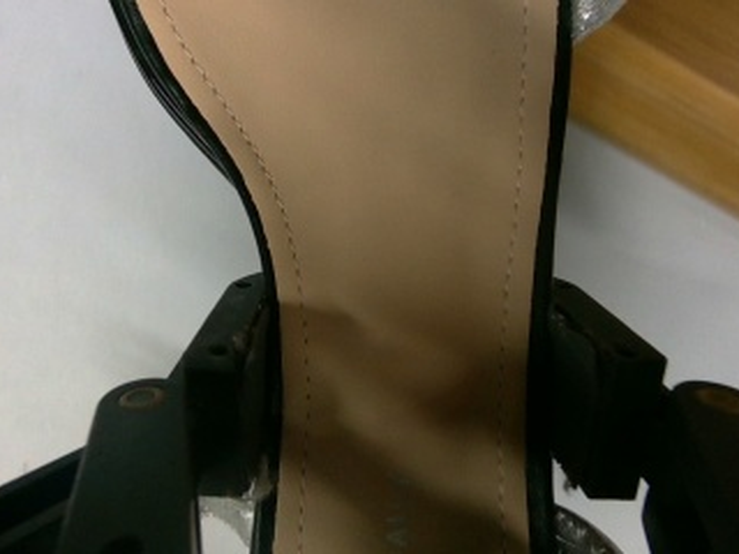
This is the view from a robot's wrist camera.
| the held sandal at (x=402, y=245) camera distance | 7.7 cm |
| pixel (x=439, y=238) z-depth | 7.7 cm |
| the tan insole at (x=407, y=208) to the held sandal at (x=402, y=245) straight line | 0.6 cm |
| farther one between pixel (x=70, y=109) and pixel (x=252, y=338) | pixel (x=70, y=109) |
